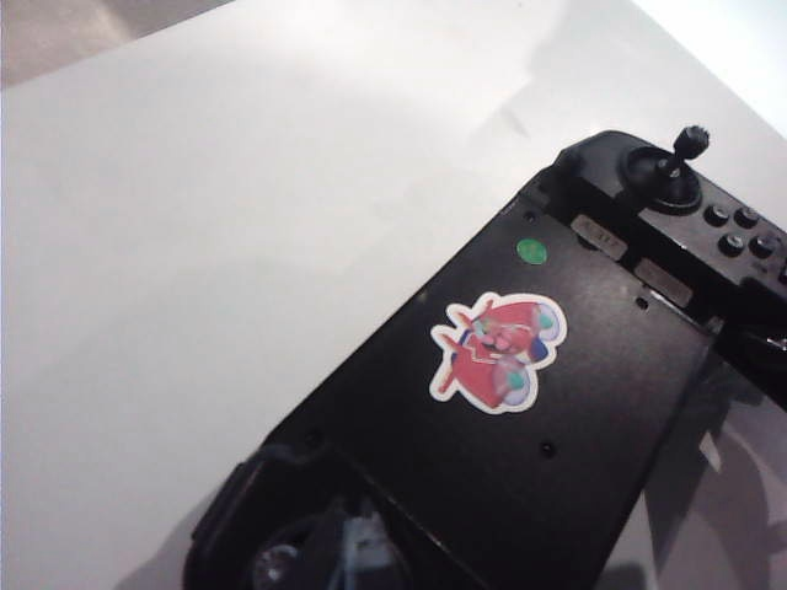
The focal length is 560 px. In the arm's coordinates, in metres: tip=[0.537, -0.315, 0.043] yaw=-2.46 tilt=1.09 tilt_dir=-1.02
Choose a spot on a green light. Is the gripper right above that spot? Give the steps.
Green light: at (531, 251)
Where the gripper would land: (303, 567)
Offset right in the picture ≈ 0.063 m
Offset up in the picture ≈ 0.096 m
Picture right, in the arm's axes = (cos(yaw), sin(yaw)) = (cos(-2.46), sin(-2.46)) = (-0.777, -0.630)
Picture up, in the arm's axes = (-sin(yaw), cos(yaw)) = (0.630, -0.777)
Move = offset right · picture right + offset up · picture up = 0.063 · (-0.777, -0.630) + 0.096 · (0.630, -0.777) = (0.012, -0.114) m
Goal = tip + move = (0.537, -0.315) + (0.012, -0.114) = (0.549, -0.429) m
Distance to move = √(0.012² + (-0.114)²) = 0.115 m
Lined up (within 0.02 m)? 0.115 ≥ 0.02, so no
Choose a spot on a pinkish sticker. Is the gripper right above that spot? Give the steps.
Pinkish sticker: at (501, 338)
Where the gripper would land: (303, 567)
Offset right in the picture ≈ 0.048 m
Offset up in the picture ≈ 0.061 m
Picture right, in the arm's axes = (cos(yaw), sin(yaw)) = (cos(-2.46), sin(-2.46)) = (-0.777, -0.630)
Picture up, in the arm's axes = (-sin(yaw), cos(yaw)) = (0.630, -0.777)
Move = offset right · picture right + offset up · picture up = 0.048 · (-0.777, -0.630) + 0.061 · (0.630, -0.777) = (0.001, -0.078) m
Goal = tip + move = (0.537, -0.315) + (0.001, -0.078) = (0.538, -0.393) m
Distance to move = √(0.001² + (-0.078)²) = 0.078 m
Lined up (within 0.02 m)? 0.078 ≥ 0.02, so no
